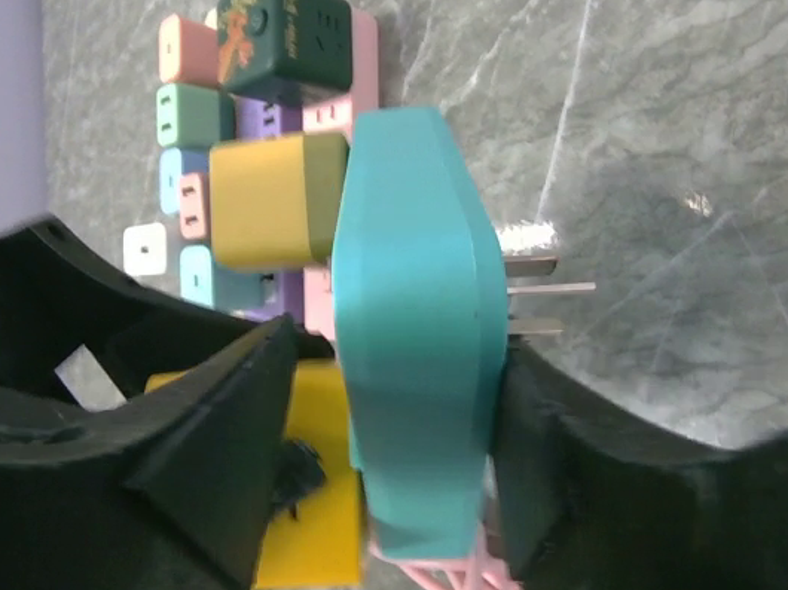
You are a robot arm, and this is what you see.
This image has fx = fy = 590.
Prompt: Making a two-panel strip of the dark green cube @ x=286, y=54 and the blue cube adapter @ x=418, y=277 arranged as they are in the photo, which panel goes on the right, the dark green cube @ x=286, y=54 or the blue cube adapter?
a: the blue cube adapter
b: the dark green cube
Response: a

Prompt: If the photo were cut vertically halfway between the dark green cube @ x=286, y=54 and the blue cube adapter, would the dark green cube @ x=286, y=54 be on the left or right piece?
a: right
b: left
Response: b

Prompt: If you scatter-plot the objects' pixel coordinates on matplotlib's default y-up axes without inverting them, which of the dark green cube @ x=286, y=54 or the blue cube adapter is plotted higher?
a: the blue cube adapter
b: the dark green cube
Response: a

